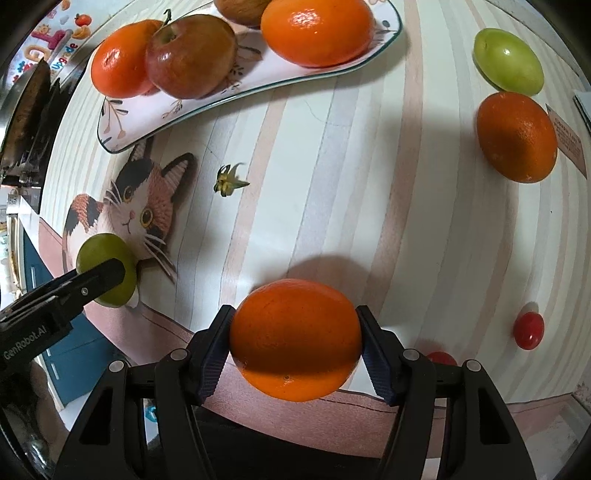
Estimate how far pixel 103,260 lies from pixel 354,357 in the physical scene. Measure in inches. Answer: 6.4 inches
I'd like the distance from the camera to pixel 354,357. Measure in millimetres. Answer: 87 millimetres
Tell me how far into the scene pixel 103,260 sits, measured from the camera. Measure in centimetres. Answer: 11.5 centimetres
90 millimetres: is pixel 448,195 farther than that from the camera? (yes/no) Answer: Yes
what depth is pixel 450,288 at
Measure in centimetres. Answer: 11.2 centimetres
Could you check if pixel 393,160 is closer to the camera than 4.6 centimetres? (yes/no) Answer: No
